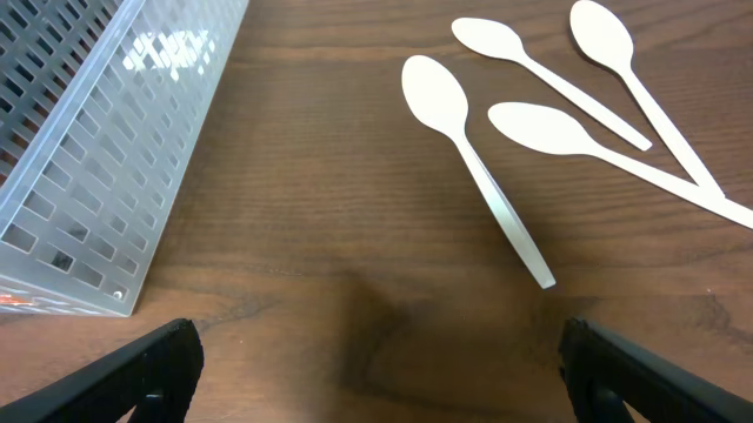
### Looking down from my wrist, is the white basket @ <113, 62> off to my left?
Yes

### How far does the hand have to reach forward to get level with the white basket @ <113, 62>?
Roughly 116 millimeters

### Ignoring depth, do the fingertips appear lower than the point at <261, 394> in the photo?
No

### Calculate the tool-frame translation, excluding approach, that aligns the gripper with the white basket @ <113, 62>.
Left 122 millimeters, then up 60 millimeters

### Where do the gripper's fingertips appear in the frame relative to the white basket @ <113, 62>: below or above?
Below

